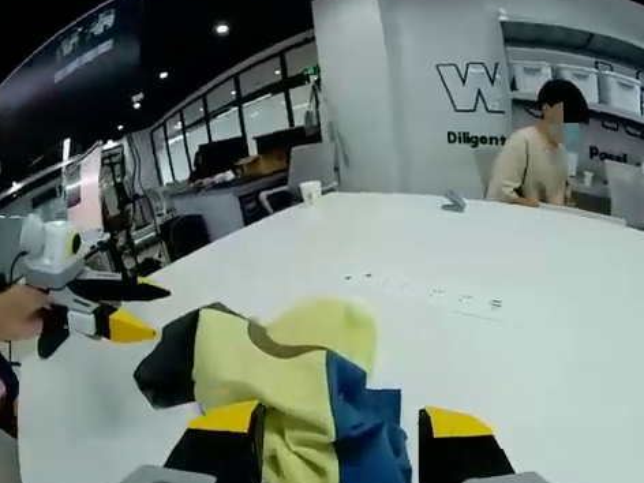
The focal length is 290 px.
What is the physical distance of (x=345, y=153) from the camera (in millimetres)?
2625

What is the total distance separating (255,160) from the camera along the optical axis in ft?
7.630

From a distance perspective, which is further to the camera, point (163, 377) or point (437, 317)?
point (437, 317)

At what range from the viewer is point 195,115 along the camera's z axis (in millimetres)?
4751

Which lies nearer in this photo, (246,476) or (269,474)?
(246,476)

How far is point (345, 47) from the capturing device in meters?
2.246

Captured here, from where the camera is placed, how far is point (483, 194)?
226.1cm

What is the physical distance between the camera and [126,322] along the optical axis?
207 millimetres

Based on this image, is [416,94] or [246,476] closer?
[246,476]

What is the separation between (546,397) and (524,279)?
238mm

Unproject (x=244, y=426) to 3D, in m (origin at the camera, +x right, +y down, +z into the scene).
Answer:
(-0.026, 0.060, 0.079)

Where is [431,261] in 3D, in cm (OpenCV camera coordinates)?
(18.9, 3.1, 47.1)

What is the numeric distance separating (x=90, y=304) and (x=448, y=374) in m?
0.355

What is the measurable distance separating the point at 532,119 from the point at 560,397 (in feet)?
8.019

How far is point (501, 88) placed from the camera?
72.15 inches

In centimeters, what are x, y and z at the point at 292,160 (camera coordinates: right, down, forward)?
(-25.1, -70.0, 240.4)

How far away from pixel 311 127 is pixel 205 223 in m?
1.322

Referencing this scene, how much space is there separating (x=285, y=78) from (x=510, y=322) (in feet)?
13.403

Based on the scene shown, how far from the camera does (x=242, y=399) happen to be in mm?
181

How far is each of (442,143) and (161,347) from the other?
261.7 centimetres

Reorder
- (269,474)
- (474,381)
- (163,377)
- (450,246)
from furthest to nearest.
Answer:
(450,246) > (163,377) > (474,381) > (269,474)

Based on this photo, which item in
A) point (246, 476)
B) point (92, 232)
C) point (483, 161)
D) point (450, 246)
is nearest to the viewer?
point (246, 476)

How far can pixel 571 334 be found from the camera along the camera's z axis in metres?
0.234
